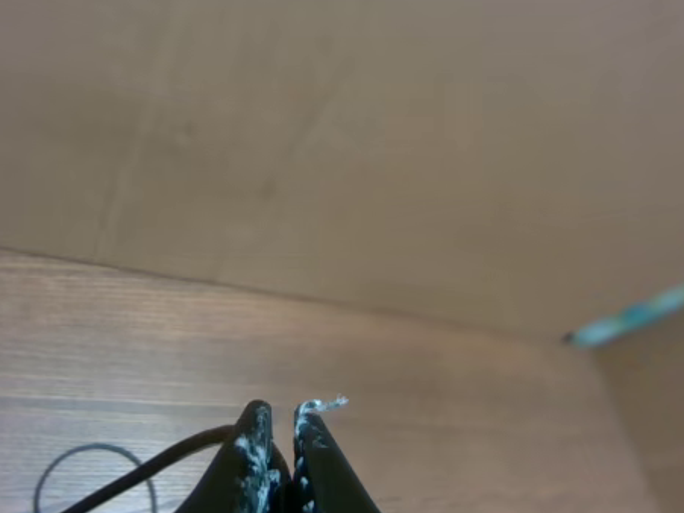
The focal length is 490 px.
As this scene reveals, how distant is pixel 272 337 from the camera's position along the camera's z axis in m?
0.631

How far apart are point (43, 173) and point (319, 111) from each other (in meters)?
0.268

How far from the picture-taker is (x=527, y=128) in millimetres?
496

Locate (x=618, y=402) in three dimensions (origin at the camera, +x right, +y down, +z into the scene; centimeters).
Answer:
(48.7, 26.0, 92.3)

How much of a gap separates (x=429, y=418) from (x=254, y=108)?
486 mm

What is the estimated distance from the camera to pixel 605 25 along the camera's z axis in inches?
16.33

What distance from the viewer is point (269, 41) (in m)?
0.377

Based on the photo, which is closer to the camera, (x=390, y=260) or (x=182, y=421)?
(x=182, y=421)

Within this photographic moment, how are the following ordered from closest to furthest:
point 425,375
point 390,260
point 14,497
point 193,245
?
point 14,497, point 193,245, point 390,260, point 425,375

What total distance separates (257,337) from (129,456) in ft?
0.679

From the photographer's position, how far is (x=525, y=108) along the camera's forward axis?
0.473 metres

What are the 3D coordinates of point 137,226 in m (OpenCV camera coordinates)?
(-0.225, -0.033, 0.521)

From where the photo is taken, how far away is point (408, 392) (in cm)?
70.1

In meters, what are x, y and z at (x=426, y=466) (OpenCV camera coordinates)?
(0.108, 0.272, 0.649)

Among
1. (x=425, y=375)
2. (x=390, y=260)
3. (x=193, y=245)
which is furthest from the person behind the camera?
(x=425, y=375)

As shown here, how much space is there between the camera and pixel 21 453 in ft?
1.372

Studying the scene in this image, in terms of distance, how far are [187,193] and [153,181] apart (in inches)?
1.41

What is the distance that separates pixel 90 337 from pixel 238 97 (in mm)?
305

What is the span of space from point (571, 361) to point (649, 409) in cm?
13.5

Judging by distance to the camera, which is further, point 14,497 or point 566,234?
point 566,234

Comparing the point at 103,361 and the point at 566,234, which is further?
the point at 566,234

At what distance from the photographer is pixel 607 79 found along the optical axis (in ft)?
1.511

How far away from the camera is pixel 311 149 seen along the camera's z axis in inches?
18.61
